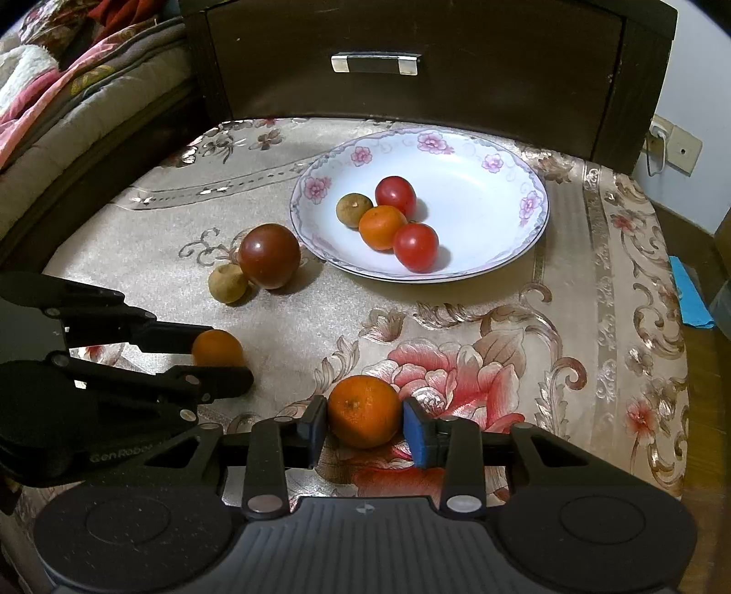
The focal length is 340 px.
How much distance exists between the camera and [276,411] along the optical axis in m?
0.174

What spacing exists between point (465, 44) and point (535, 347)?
10.46 inches

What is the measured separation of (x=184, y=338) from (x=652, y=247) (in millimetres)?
352

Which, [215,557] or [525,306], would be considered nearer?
[215,557]

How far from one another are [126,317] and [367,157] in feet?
0.734

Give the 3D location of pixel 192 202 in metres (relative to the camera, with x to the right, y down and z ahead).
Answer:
(-0.176, -0.121, 0.292)

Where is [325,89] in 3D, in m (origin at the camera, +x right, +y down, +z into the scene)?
(-0.046, -0.256, 0.308)

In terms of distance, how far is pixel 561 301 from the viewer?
0.617ft

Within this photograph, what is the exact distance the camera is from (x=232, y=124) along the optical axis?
1.225 ft

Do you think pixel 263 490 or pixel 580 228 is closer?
pixel 263 490

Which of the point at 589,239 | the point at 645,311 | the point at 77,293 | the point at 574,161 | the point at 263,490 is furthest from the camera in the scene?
the point at 574,161

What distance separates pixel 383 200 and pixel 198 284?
14.9cm

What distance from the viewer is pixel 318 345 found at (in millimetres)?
194

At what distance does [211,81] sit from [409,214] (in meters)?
0.364

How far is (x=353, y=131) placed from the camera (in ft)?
1.037

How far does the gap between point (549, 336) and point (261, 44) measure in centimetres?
40.8

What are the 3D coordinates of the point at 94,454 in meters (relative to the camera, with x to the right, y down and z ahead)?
(-0.080, 0.039, 0.070)

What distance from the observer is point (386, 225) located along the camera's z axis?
20.1 cm

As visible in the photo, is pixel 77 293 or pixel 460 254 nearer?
pixel 77 293

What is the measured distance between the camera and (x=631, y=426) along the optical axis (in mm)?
137

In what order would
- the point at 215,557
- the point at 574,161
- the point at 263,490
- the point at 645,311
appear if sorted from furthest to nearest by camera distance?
the point at 574,161 > the point at 645,311 > the point at 263,490 > the point at 215,557

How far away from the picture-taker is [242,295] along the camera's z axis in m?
0.221

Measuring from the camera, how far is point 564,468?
0.200ft
